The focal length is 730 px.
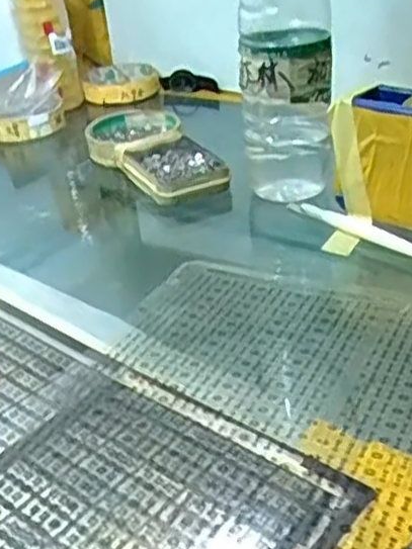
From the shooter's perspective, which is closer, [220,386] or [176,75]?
[220,386]

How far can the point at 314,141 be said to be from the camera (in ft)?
1.79

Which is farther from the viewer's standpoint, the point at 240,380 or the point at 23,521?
the point at 240,380

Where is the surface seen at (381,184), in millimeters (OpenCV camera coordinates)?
(118, -61, 486)

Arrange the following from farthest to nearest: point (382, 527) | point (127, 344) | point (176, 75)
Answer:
point (176, 75)
point (127, 344)
point (382, 527)

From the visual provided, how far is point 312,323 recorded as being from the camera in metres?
0.40

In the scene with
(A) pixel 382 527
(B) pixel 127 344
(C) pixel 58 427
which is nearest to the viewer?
(A) pixel 382 527

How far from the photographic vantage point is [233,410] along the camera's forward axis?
0.34 m

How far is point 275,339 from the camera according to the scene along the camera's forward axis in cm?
38.8

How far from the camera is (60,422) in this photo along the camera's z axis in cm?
34.4

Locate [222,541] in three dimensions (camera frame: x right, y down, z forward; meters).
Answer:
(0.006, 0.101, 0.272)

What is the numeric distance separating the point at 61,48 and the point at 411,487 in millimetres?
633

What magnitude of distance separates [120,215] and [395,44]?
0.42 metres

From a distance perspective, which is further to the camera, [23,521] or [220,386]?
[220,386]

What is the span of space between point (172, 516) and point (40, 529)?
0.05 meters

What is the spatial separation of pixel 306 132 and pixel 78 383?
28.7cm

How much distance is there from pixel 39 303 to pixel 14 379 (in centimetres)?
7.5

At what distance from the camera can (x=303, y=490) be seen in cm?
28.9

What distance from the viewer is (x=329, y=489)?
0.29m

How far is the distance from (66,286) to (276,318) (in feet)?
1.54

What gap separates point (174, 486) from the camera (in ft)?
0.98

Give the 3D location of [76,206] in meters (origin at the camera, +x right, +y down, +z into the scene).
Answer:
(-0.150, -0.079, 0.861)

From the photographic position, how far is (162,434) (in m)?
0.33
